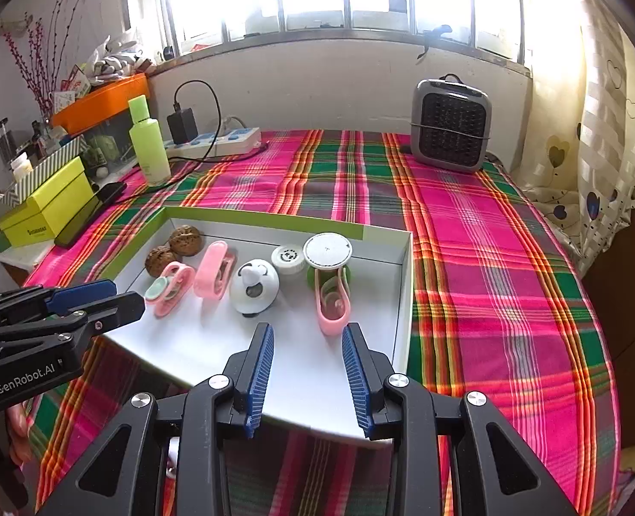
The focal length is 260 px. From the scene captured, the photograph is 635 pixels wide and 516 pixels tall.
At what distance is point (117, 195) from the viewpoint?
345 mm

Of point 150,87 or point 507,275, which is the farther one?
point 150,87

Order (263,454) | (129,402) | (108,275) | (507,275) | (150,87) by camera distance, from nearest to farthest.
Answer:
(129,402), (263,454), (108,275), (507,275), (150,87)

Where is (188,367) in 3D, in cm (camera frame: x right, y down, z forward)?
(-8.7, 7.5, 15.4)

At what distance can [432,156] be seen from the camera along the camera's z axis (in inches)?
13.35

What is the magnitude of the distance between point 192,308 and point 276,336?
0.246ft

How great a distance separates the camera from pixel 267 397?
0.464 feet

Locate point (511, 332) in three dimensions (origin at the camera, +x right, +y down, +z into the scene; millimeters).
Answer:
(150, 55, 157)

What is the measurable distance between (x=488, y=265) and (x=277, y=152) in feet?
1.151

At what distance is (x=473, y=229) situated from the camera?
0.815ft

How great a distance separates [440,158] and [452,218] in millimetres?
130

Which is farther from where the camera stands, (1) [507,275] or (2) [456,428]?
(1) [507,275]

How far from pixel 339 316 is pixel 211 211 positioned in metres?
0.150

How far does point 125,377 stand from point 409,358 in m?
0.206

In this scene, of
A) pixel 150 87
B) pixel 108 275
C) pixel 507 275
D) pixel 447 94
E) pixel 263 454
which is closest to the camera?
pixel 263 454

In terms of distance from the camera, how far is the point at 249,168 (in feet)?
1.188

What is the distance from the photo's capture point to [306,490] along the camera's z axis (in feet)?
0.331

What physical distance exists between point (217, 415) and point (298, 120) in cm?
60.8

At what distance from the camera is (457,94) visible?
0.879 feet

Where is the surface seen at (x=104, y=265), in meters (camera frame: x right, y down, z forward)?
(-0.248, 0.006, 0.233)

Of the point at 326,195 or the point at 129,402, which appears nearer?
the point at 129,402

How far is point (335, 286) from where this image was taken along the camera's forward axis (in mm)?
176

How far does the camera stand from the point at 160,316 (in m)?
0.183
